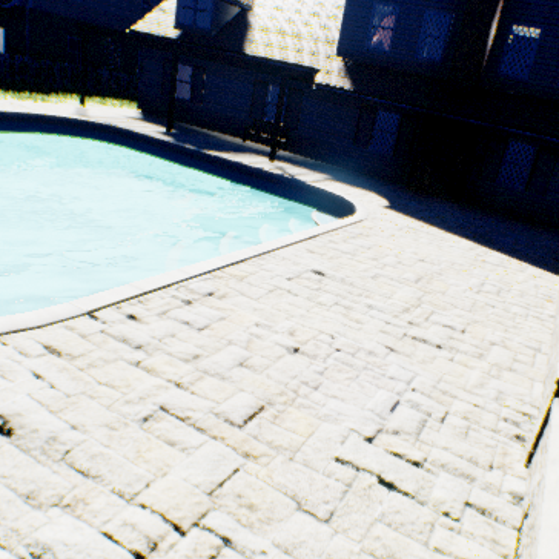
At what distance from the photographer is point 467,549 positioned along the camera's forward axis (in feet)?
11.1

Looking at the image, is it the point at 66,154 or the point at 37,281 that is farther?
the point at 66,154

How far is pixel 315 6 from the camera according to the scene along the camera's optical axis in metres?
21.6

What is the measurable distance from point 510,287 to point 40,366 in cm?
786

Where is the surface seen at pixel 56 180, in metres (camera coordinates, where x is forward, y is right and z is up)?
(19.12, -7.94, 3.61)

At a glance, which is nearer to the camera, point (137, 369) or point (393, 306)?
point (137, 369)

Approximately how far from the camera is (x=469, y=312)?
7505 mm

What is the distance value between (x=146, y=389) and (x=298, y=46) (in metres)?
18.8

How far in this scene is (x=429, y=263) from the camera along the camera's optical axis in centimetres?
960

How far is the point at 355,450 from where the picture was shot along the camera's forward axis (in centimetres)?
420

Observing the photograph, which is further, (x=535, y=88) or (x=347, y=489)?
(x=535, y=88)

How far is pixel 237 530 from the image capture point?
3.35 m

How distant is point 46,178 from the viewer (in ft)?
62.2

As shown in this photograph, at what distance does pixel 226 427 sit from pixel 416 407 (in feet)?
6.38

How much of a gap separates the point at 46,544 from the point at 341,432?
2.30 meters

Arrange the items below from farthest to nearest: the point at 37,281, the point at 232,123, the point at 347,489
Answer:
the point at 232,123 → the point at 37,281 → the point at 347,489

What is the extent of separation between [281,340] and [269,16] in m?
20.3

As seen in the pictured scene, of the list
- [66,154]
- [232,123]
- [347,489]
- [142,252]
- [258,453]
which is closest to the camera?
[347,489]

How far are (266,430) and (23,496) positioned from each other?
1752 millimetres

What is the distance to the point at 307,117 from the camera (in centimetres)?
1994

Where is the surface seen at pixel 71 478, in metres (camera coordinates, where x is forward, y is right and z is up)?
(3.62, -1.39, -1.36)

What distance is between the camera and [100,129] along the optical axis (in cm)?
1875

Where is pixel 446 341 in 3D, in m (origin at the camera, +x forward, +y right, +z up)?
(6.41, 2.27, -0.84)
